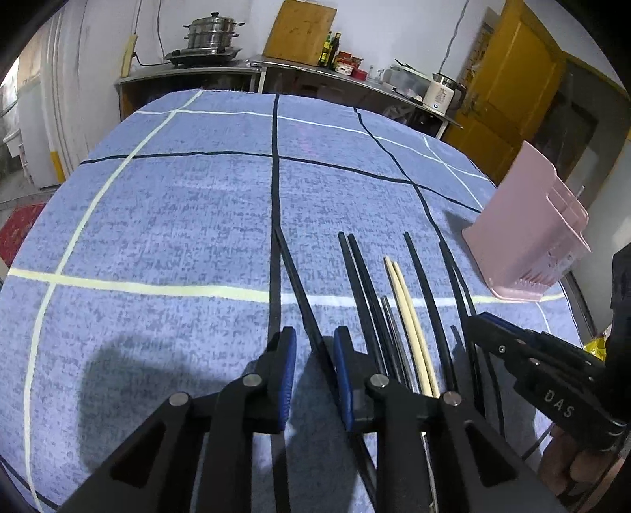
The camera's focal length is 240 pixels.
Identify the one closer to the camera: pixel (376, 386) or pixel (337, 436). Pixel (376, 386)
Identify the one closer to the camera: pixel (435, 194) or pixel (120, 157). Pixel (120, 157)
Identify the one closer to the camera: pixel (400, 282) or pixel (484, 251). Pixel (400, 282)
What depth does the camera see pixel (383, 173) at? About 26.5 centimeters
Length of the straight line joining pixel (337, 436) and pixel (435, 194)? About 29.1 centimeters
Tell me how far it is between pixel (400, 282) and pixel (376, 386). About 10.8 centimeters
